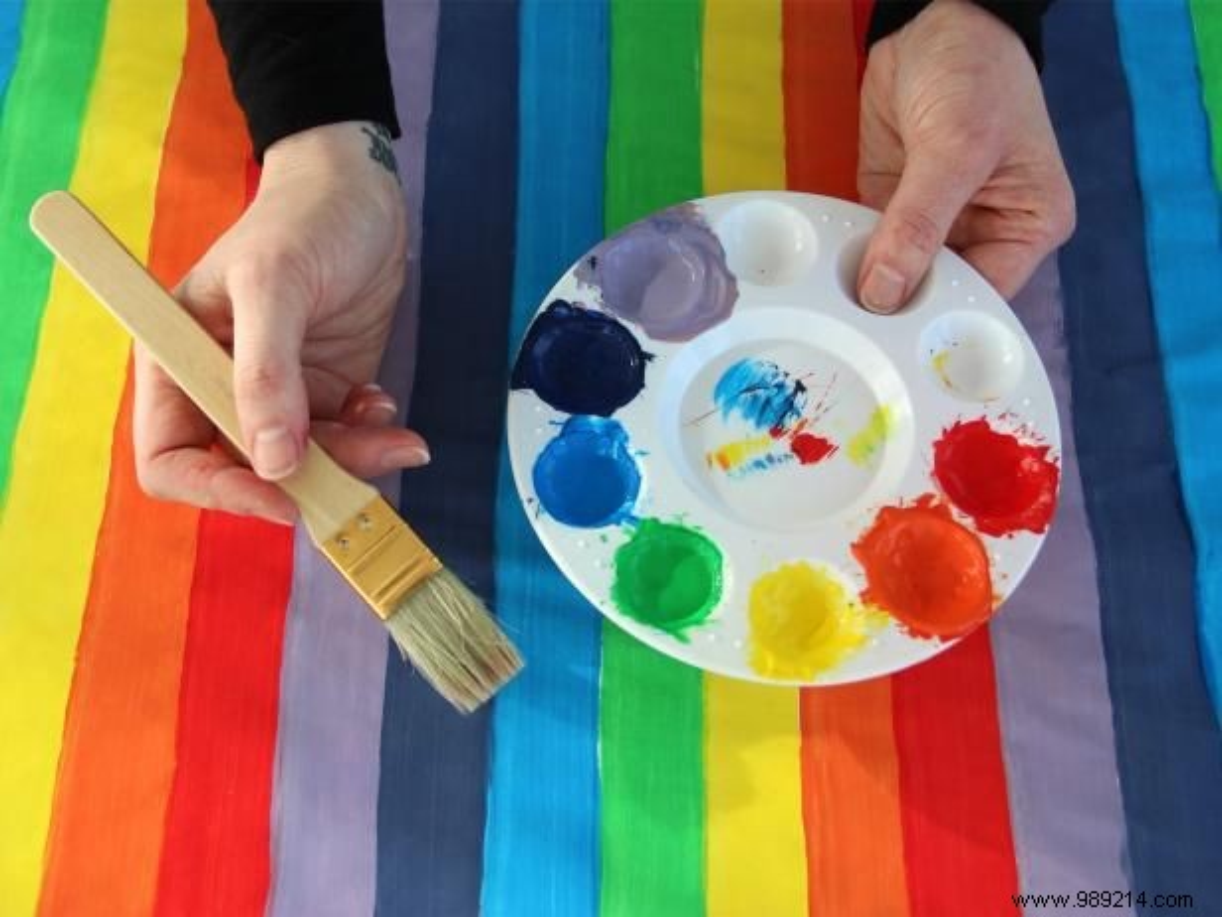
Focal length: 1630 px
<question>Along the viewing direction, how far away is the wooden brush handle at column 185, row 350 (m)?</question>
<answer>The z-distance from the camera to the wooden brush handle at column 185, row 350 is 0.492 metres.</answer>
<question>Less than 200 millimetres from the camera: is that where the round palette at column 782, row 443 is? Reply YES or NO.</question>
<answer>NO</answer>
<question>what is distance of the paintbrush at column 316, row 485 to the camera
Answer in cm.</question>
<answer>From the lens, the paintbrush at column 316, row 485 is about 48.8 centimetres away.</answer>
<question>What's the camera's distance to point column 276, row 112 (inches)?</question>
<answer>From the viewpoint of this photo, point column 276, row 112 is 21.9 inches away.</answer>
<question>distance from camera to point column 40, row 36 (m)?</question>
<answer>The depth of point column 40, row 36 is 0.636 metres.</answer>
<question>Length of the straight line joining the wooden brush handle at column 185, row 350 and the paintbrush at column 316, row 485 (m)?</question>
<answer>Straight-line distance, the wooden brush handle at column 185, row 350 to the paintbrush at column 316, row 485: 0.057 metres.</answer>
